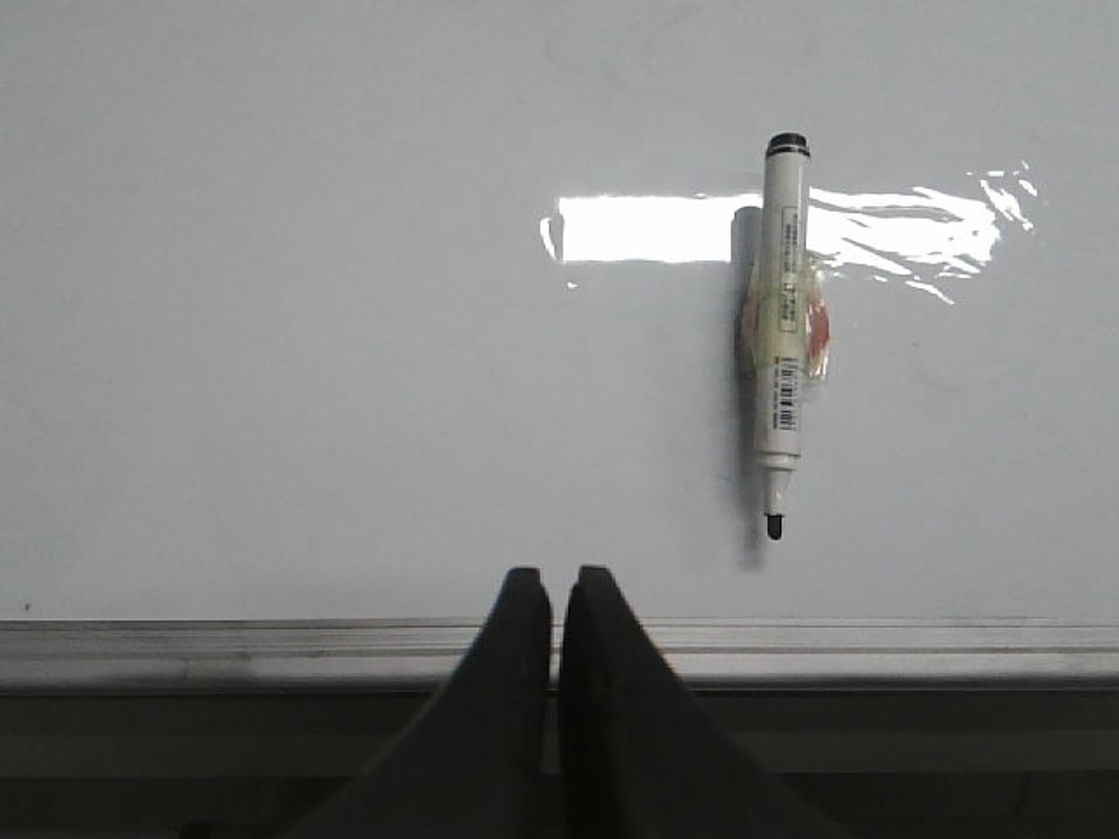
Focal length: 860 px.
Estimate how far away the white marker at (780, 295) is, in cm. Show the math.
Physical span ≈ 13.9 cm
Edges: (776, 539), (783, 135)
Span in pixels = √((783 - 776)² + (539 - 135)²) = 404 px
Depth = focal length × physical span / span in pixels = 860 × 13.9 / 404 = 29.6 cm
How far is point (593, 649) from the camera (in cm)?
9.0
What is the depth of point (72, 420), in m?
0.288
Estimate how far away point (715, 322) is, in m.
0.312
